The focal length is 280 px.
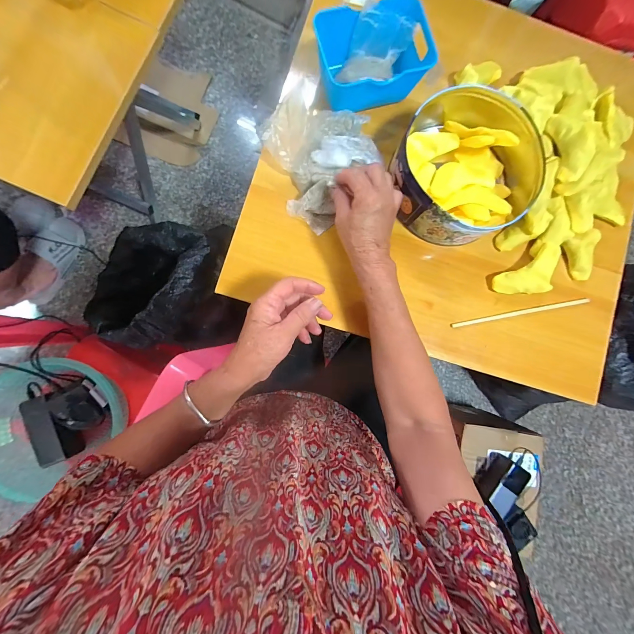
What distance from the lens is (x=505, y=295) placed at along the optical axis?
42.5 cm

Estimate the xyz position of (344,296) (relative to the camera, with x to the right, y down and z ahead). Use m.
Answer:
(0.041, -0.029, 0.401)

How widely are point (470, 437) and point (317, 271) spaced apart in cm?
57.7

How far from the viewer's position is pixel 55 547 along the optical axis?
7.24 inches

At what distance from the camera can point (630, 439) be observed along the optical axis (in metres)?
0.981

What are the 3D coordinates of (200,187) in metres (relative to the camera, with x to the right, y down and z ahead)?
(-0.388, -0.430, 0.918)

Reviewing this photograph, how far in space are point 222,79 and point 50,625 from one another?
1279 millimetres

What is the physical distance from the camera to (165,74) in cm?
92.7

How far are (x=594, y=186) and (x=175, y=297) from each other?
27.53 inches

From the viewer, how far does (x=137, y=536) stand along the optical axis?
7.39 inches

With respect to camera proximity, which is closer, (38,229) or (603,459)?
(38,229)

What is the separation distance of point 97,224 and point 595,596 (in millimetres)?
2025

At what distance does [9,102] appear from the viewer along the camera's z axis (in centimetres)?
38.4

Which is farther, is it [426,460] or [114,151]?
[114,151]

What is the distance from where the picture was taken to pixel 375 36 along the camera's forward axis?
0.392 meters

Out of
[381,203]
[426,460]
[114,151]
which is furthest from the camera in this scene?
[114,151]

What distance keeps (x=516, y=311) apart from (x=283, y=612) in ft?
1.505

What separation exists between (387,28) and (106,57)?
1.382ft

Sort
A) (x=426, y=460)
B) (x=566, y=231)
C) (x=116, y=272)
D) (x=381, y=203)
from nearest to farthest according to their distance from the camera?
(x=426, y=460)
(x=381, y=203)
(x=566, y=231)
(x=116, y=272)

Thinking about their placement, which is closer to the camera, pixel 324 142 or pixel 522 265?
pixel 324 142

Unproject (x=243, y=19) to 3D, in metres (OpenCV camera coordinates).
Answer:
(-0.260, -1.052, 0.976)

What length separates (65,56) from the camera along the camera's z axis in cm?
38.2

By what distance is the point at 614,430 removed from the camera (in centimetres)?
98.2
